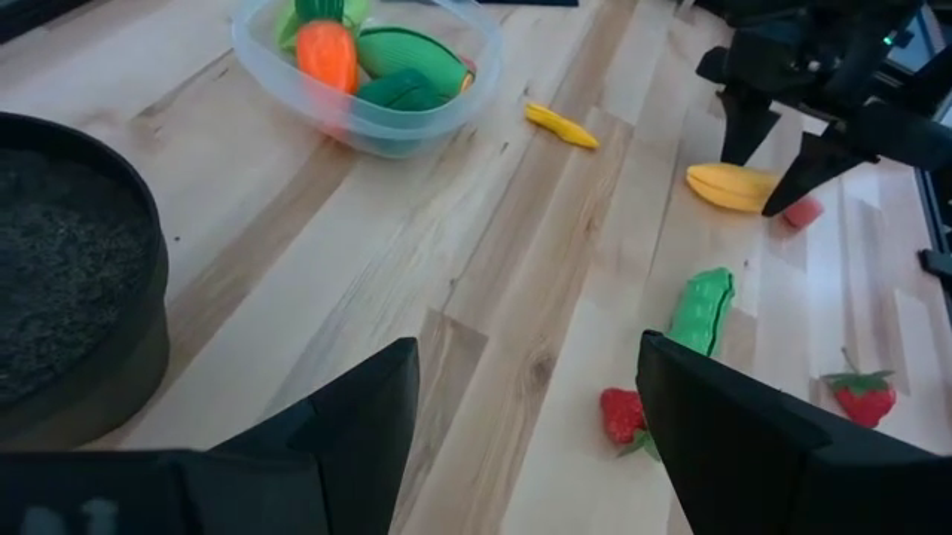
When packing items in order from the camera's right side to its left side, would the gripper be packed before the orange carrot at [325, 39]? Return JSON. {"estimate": "yes"}
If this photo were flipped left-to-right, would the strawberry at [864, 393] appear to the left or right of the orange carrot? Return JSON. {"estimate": "left"}
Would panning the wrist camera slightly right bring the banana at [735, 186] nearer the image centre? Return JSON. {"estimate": "yes"}
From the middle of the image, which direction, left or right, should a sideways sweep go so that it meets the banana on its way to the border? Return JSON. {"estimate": "right"}
